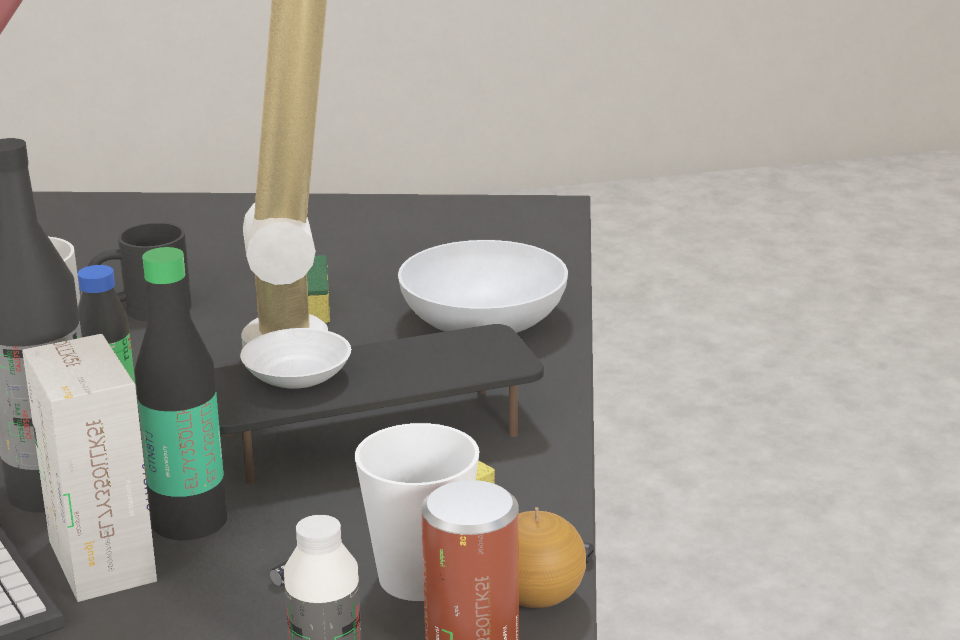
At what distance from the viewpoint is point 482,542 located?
1131 mm

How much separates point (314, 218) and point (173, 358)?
27.08 inches

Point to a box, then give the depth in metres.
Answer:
[91, 465], 1.227 metres

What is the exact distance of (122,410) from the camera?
1221mm

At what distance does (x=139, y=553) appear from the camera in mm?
1273

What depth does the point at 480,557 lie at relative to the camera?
113.6cm

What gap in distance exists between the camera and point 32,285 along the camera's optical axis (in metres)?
1.30

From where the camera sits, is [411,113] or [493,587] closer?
[493,587]

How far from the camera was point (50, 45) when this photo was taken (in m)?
3.74

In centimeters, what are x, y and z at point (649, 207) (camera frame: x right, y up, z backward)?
(39.9, 26.5, -401.2)

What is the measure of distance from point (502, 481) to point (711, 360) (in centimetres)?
191.9

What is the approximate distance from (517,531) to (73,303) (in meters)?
0.42

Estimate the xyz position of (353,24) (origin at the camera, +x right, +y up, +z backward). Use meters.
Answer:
(-0.287, 0.670, -3.867)

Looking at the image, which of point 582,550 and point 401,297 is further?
point 401,297

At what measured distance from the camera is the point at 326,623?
1157mm

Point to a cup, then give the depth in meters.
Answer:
[405,501], 1.213 meters

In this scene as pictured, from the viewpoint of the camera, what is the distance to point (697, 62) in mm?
4093

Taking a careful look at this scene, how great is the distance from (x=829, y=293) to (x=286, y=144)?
224.3 centimetres

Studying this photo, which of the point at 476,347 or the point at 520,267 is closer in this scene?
the point at 476,347
